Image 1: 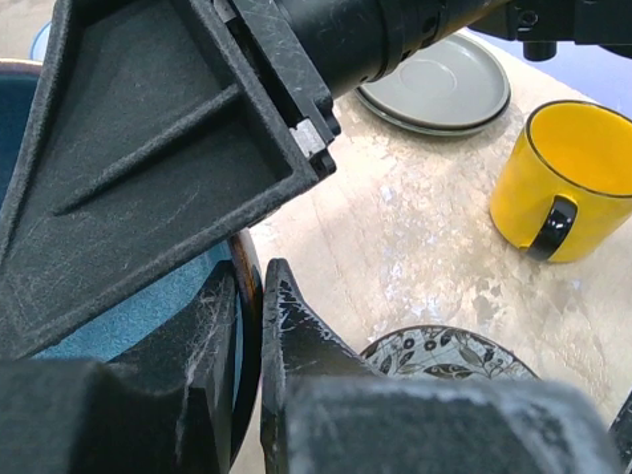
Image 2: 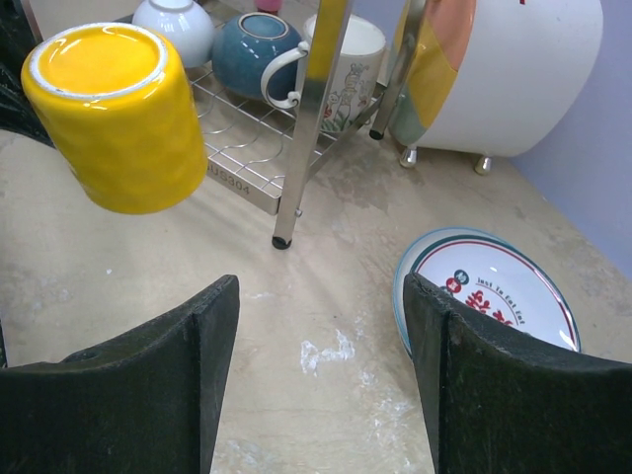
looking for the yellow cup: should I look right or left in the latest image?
left
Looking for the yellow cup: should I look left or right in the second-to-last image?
right
